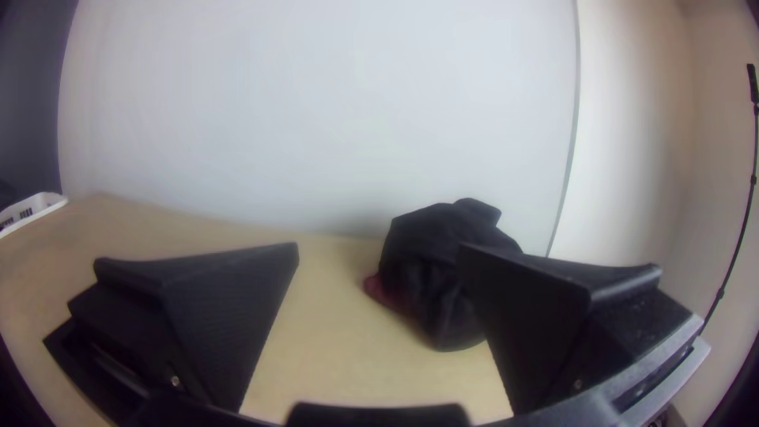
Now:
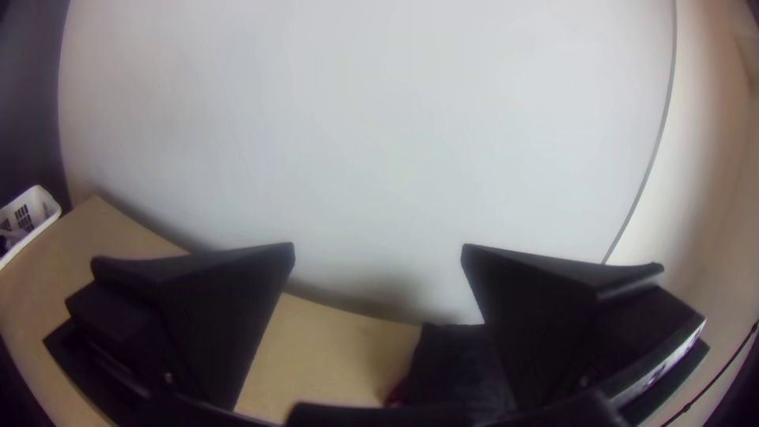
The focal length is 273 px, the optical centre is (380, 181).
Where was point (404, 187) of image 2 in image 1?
[360, 124]
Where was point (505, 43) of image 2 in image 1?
[414, 9]
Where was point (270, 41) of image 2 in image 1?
[252, 38]
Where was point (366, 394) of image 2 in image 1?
[346, 282]
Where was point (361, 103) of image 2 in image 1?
[319, 67]
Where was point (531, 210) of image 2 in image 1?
[472, 128]
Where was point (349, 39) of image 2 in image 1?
[306, 27]
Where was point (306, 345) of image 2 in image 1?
hidden
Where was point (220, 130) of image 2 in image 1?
[216, 110]
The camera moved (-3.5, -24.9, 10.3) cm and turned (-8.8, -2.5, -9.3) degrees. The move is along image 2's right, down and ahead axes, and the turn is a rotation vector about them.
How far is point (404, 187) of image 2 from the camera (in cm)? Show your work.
Same point in image 1: (360, 124)
Lens distortion: small
With the camera's turn undone = (360, 124) rotated by (8.8, 2.5, 9.3) degrees = (385, 77)
Disparity in y = 77 − 187 = -110 px
Pixels from centre = 77 − 181 = -104 px
Depth = (focal length × move down − pixels from centre × move ahead) / disparity = (273 × (-24.9) − (-104) × 10.3) / (-110) = (-6797.7 − (-1071.2)) / (-110) = -5726.5 / (-110) = 52.1 cm
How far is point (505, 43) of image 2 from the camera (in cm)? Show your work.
Same point in image 1: (414, 9)
Lens distortion: too large to triangulate
Depth ≈ 39.7 cm
